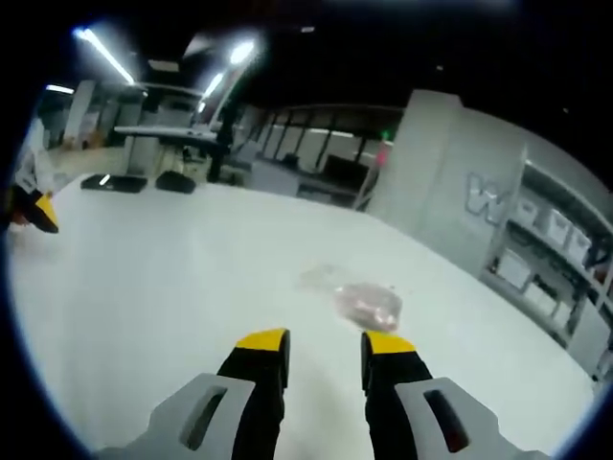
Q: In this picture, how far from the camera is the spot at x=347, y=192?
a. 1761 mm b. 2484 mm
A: b
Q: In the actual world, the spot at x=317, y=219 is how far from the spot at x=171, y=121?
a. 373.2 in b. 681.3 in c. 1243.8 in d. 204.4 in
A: d
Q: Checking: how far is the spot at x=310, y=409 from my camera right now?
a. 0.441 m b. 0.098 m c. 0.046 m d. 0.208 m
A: b
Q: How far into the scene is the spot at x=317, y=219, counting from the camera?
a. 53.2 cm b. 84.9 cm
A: a
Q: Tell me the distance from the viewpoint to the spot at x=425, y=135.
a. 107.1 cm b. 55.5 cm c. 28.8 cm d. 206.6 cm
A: d
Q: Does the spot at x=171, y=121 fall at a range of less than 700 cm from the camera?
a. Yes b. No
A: a
